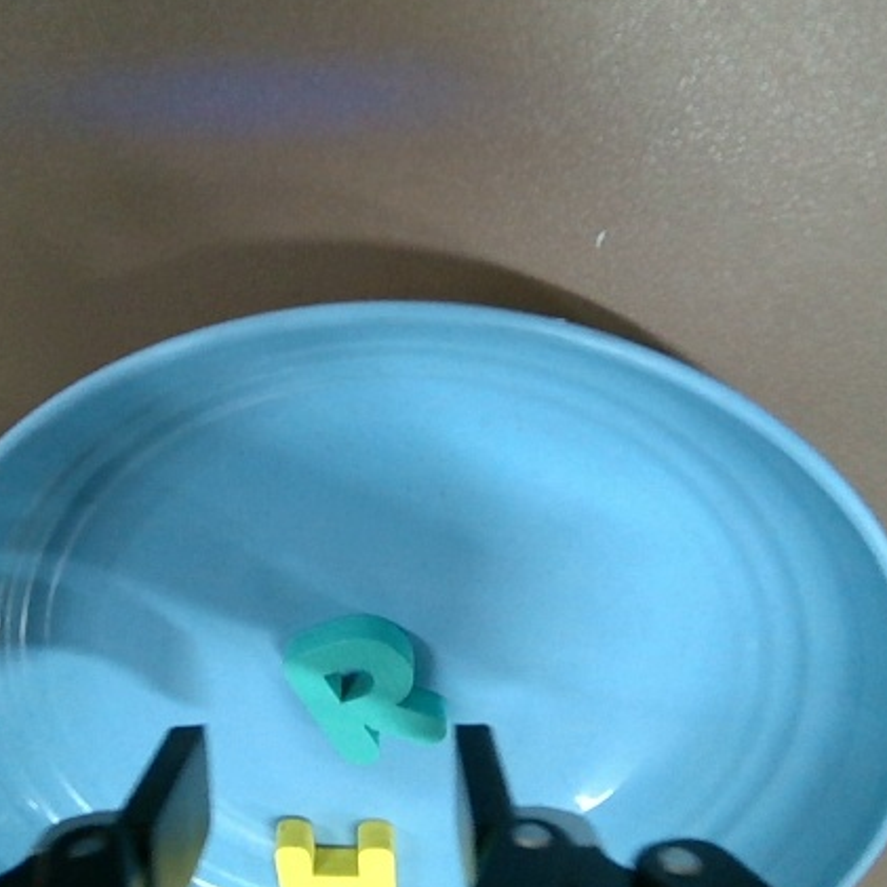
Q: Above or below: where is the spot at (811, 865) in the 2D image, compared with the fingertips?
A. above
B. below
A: B
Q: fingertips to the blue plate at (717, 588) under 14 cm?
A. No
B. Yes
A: B
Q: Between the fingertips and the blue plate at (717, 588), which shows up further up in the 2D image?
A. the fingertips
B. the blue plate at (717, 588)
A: B
